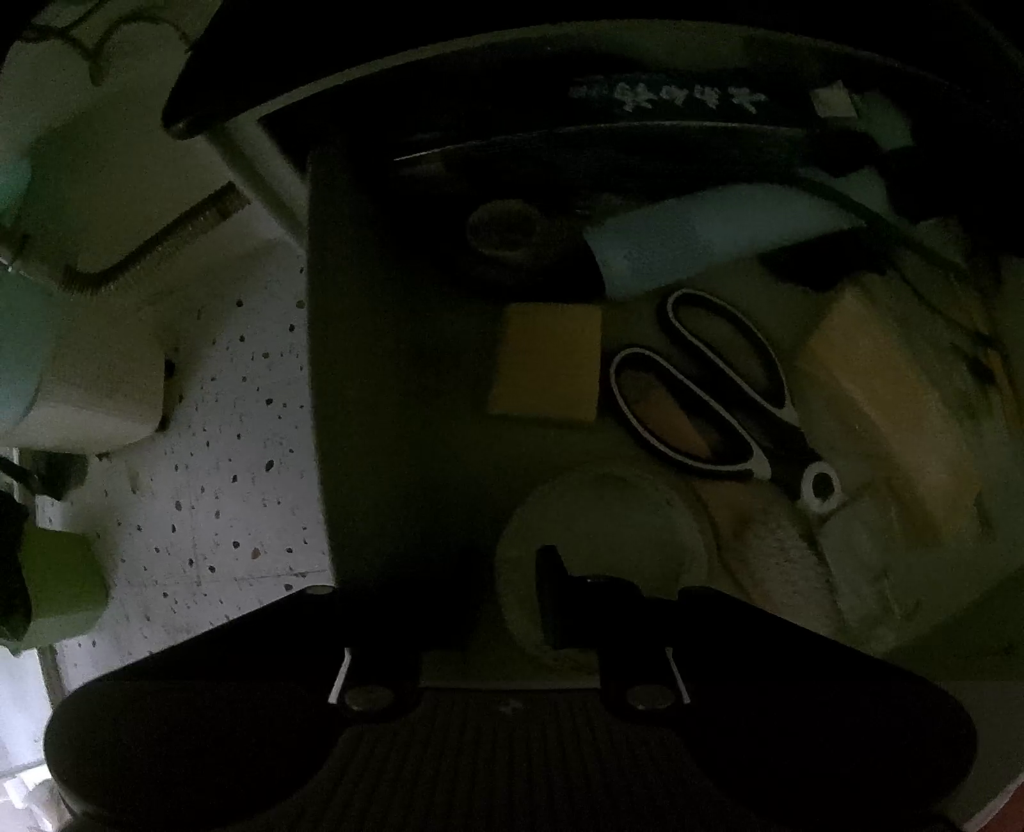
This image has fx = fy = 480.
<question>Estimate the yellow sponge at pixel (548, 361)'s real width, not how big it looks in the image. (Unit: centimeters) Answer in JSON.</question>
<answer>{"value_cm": 4.3}</answer>
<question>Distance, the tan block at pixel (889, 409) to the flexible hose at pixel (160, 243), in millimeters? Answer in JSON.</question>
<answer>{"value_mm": 588}</answer>
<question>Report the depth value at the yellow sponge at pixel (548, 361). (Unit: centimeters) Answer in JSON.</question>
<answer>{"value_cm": 19.7}</answer>
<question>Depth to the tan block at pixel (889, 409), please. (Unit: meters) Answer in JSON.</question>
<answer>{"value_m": 0.171}</answer>
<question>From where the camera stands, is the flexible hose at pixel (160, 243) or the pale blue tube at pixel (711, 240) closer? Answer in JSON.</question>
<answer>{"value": "pale blue tube"}</answer>
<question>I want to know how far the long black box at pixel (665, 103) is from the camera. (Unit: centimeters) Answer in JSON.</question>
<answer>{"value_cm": 16.0}</answer>
